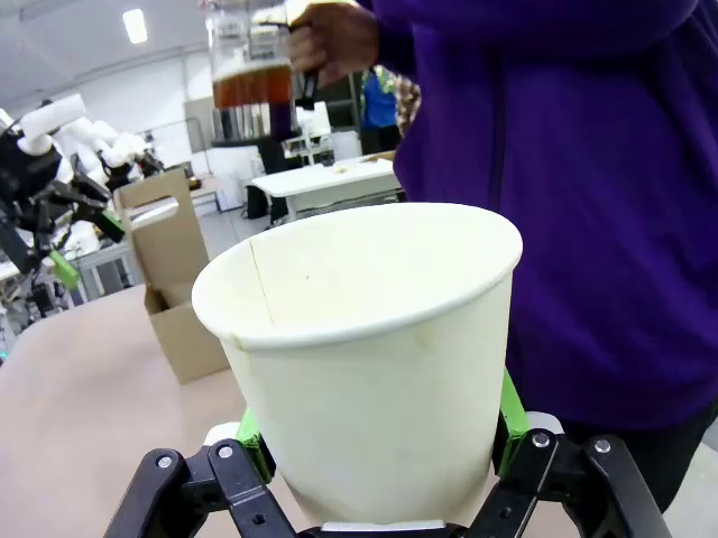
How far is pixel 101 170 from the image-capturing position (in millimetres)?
2217

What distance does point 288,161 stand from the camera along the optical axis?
4.770 meters

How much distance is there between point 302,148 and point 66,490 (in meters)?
4.889

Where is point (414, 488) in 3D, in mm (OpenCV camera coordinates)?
(13, 51, 89)

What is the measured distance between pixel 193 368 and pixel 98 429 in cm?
13.4

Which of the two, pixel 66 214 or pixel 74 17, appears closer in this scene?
pixel 66 214

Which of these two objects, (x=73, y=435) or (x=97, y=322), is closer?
(x=73, y=435)

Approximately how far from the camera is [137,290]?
73.2cm

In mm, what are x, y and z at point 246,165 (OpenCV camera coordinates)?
(-1677, -1671, 5765)

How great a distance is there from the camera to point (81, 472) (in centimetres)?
29.6

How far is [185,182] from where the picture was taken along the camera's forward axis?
0.447 meters

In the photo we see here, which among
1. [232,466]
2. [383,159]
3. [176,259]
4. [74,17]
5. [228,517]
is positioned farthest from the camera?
[74,17]

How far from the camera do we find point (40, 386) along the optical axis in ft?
1.459

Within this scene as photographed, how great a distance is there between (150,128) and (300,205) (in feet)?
16.159

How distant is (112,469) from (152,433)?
0.058 metres

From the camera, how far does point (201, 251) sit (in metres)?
0.484

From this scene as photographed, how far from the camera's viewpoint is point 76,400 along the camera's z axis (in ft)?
1.343

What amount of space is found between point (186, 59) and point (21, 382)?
6.058 metres

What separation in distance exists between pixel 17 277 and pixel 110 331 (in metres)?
1.671

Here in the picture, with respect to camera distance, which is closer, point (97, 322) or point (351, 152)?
point (97, 322)

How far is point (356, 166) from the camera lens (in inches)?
70.63

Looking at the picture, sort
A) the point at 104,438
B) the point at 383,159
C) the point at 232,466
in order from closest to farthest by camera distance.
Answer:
1. the point at 232,466
2. the point at 104,438
3. the point at 383,159

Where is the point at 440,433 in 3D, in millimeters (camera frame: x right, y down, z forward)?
(18, 34, 83)
